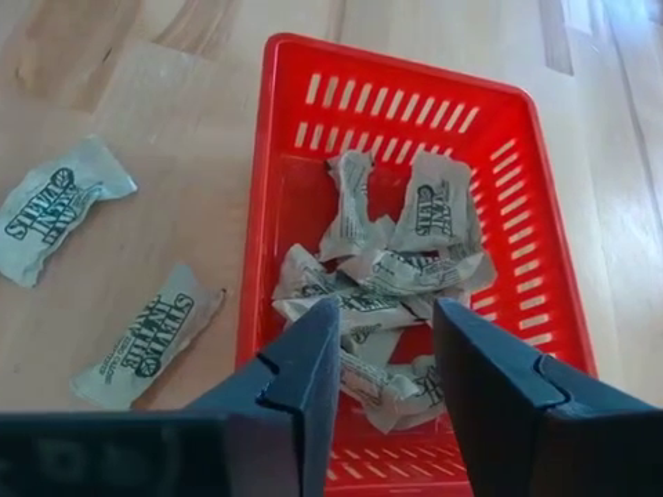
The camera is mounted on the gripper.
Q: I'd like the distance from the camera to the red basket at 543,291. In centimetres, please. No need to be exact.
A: 16 cm
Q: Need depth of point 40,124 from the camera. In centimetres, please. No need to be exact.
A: 19 cm
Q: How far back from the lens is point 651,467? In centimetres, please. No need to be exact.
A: 4 cm
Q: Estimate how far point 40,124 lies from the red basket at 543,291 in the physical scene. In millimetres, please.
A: 207 mm
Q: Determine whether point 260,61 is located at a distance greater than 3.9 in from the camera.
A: yep
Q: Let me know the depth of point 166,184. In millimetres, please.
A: 189 mm
